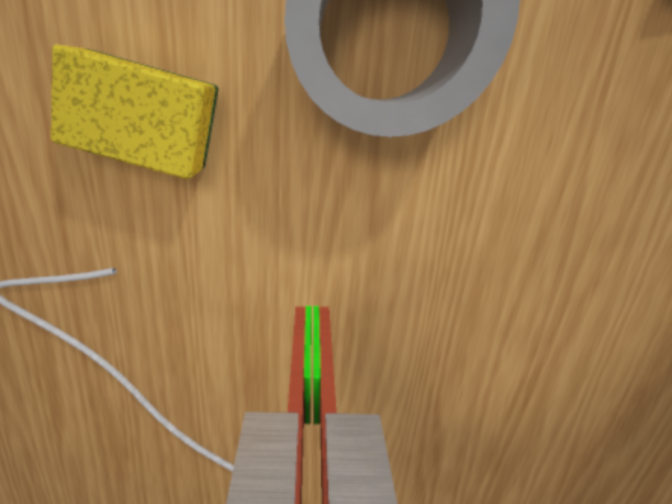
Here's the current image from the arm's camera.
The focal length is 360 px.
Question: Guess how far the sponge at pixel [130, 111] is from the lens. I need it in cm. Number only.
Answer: 18.9

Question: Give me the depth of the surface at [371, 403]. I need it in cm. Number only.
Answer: 33.4

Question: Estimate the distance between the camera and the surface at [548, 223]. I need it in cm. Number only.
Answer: 26.0

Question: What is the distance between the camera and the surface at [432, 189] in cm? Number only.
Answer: 24.7

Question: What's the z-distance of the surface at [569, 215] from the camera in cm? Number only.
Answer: 25.8

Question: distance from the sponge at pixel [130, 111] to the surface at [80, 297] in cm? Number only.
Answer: 17.6

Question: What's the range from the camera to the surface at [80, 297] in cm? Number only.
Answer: 28.1

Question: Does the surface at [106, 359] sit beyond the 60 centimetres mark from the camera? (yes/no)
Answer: no

